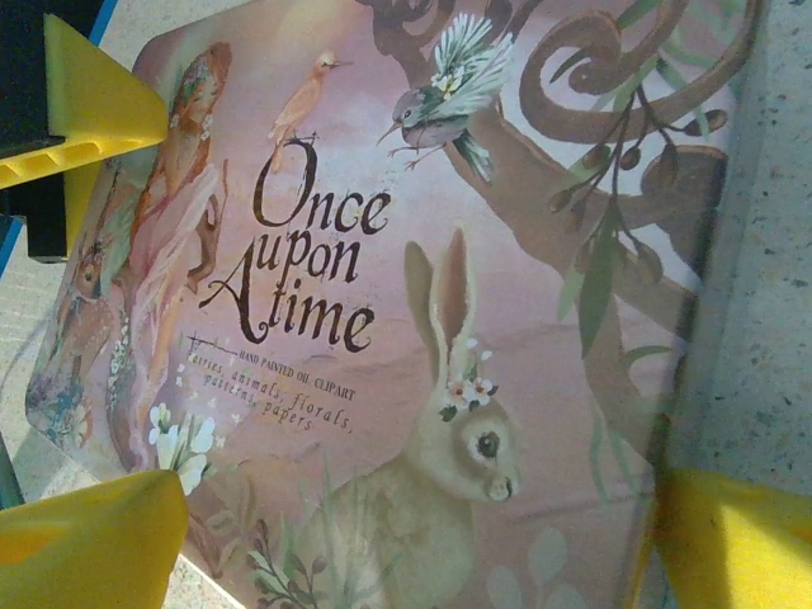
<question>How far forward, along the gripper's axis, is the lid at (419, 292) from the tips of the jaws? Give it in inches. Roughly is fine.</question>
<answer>1 in.</answer>
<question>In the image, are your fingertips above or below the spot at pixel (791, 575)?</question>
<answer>Above.</answer>
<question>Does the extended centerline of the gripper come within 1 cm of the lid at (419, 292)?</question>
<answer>No.</answer>
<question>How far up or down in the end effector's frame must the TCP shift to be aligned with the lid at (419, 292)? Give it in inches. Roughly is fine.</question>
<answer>1 in up.</answer>
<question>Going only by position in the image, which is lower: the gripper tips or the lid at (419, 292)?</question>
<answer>The gripper tips.</answer>
